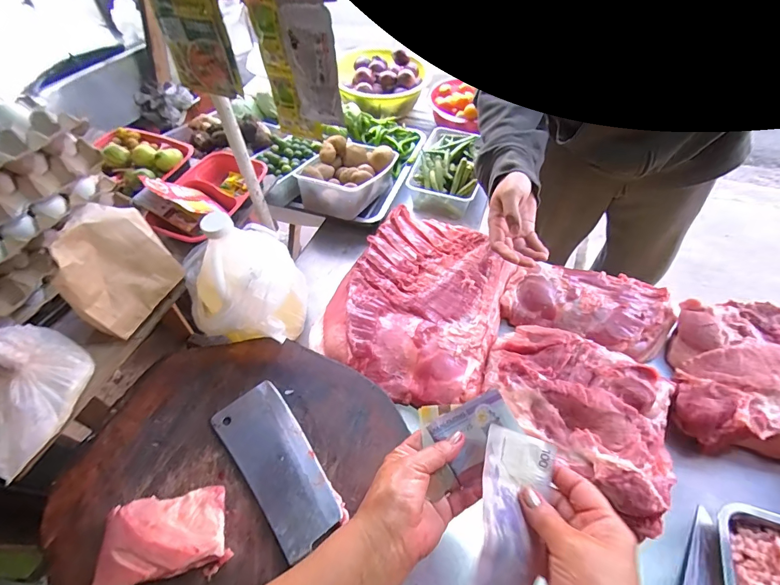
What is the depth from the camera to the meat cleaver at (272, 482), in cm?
48.2
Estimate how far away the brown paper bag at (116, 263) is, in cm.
54.0
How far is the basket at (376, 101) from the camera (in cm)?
114.4
